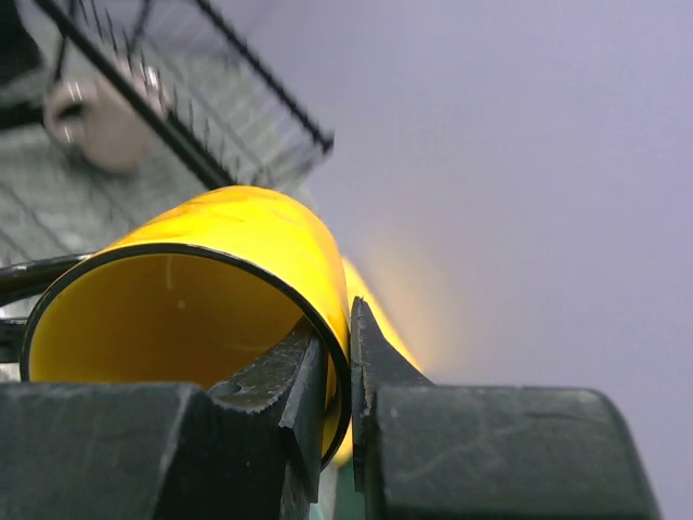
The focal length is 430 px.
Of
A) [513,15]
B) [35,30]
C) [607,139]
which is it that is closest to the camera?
[607,139]

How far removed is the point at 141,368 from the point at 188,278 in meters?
0.038

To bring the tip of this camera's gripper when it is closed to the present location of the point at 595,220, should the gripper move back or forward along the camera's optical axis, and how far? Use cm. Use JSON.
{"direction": "forward", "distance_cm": 40.9}

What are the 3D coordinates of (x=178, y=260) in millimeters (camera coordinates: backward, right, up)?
(-166, -69, -1)

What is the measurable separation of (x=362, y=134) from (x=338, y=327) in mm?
701

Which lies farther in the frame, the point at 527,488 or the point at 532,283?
the point at 532,283

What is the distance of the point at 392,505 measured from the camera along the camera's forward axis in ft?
0.094

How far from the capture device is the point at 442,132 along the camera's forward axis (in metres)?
0.675

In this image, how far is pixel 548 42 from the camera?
0.563 metres

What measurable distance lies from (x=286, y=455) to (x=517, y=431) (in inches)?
1.31

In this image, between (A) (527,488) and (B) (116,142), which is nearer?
(A) (527,488)

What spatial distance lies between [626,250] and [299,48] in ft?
2.228

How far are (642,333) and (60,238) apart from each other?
0.739m

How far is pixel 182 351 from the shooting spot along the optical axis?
16.6 centimetres

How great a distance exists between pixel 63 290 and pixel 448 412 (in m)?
0.115

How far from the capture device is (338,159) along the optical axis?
81.2cm

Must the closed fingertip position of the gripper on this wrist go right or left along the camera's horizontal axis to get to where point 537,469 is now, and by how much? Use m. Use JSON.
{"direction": "right", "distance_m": 0.018}

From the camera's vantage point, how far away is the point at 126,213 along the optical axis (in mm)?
584

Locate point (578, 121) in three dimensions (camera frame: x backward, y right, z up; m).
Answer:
(-0.553, 0.294, 0.178)

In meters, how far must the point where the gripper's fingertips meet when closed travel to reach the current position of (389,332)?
0.632

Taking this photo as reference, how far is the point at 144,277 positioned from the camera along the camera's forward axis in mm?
154

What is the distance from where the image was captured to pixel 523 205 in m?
0.612

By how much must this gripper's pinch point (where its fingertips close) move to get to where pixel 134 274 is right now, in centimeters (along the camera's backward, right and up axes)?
(0.0, -7.2, 1.3)

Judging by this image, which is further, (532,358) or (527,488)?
(532,358)

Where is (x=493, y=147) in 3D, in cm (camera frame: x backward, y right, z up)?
(-62.8, 20.5, 16.3)

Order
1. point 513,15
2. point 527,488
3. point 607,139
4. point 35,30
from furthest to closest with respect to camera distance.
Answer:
point 35,30
point 513,15
point 607,139
point 527,488

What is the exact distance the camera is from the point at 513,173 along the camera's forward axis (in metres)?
0.615
